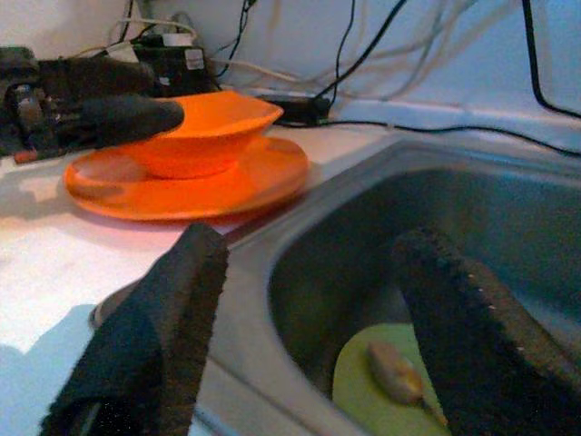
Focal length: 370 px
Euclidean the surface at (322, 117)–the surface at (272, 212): 12.7 in.
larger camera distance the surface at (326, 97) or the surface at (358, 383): The surface at (326, 97).
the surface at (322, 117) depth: 22.5 in.
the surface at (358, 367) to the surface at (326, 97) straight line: 15.9 in.
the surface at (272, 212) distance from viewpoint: 11.6 in.
